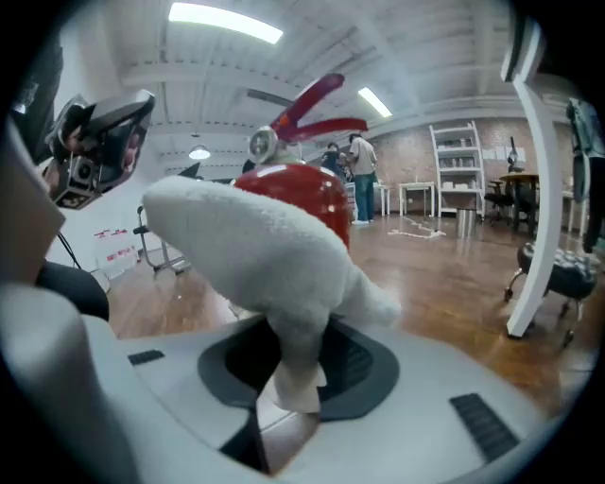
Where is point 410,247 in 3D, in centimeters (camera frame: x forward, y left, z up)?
(99.0, -88.0, -5.7)

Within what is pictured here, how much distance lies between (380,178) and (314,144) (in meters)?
2.86

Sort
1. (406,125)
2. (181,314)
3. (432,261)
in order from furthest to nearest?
(406,125)
(432,261)
(181,314)

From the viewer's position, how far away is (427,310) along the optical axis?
37.6 centimetres

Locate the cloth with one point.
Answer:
(249, 249)

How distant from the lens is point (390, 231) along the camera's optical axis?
63.63 inches

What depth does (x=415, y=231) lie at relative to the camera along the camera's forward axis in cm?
146.1

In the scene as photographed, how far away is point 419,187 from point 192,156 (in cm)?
542.8

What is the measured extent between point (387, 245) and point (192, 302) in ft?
4.64

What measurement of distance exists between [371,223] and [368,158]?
3.775 feet

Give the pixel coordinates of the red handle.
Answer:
(313,94)

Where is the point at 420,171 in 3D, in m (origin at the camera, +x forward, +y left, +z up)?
(2.804, -3.006, 1.744)

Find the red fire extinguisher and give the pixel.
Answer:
(319, 200)

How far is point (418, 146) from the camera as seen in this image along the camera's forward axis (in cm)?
263.7

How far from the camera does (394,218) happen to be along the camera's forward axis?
8.616 ft

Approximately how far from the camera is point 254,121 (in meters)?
3.25

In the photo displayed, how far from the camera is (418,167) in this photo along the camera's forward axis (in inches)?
110.62

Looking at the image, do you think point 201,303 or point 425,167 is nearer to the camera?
point 201,303

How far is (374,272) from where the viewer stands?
2.345ft
